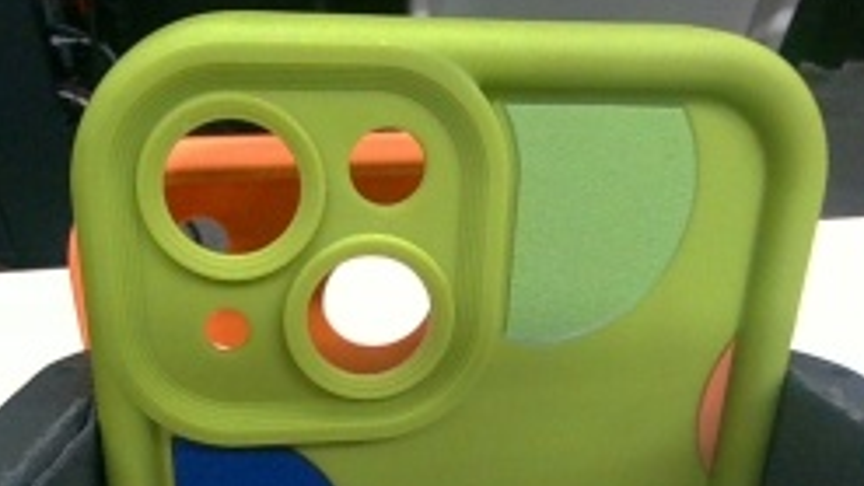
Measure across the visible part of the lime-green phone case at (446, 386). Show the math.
Actual size: about 7.2 cm
Edge pixels: (96, 386), (781, 386)
Size in the image = 781 - 96 = 685 px
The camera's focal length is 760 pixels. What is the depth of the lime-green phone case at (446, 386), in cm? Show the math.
Distance = focal length * actual size / size in the image = 760 * 7.2 / 685 = 8.0 cm
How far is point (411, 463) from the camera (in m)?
0.08
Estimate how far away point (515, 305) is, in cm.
7.6
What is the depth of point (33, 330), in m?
0.32
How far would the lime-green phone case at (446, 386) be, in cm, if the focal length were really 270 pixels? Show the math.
Distance = focal length * actual size / size in the image = 270 * 7.2 / 685 = 2.8 cm
